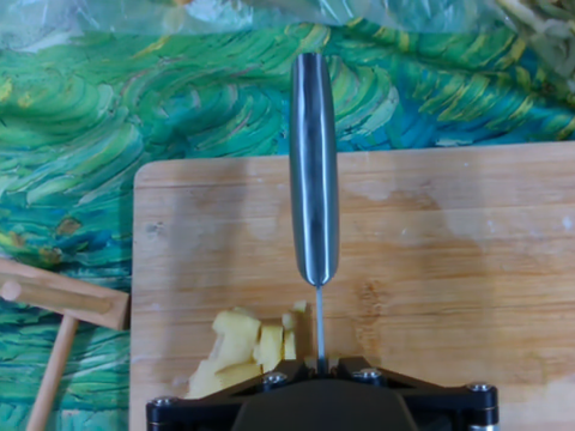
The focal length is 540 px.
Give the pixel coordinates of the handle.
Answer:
[313, 168]

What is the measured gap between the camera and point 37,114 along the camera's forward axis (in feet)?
1.157

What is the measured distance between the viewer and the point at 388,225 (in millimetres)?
303

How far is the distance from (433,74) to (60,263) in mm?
250

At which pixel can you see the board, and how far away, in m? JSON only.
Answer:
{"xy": [514, 263], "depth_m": 0.290}

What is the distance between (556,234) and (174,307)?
0.217 metres

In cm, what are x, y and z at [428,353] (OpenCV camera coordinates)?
(7.6, 7.4, 28.6)

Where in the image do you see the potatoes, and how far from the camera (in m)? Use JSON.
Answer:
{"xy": [242, 351], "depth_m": 0.288}

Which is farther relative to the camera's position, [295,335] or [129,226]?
[129,226]

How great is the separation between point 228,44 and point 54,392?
230mm

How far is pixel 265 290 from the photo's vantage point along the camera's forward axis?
30.5 centimetres

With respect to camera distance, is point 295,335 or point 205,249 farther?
point 205,249

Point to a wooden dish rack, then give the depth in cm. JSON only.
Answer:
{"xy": [22, 293], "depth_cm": 22.8}

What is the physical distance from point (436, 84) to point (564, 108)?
0.078 metres

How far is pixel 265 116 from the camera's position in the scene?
0.338 meters

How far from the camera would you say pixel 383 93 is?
0.331 metres

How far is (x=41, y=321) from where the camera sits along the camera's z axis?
0.328m

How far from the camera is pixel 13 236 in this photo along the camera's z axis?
343 mm

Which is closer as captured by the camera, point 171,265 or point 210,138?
point 171,265

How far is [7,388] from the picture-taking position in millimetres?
321

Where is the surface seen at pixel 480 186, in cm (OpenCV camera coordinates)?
(11.0, -1.7, 30.1)
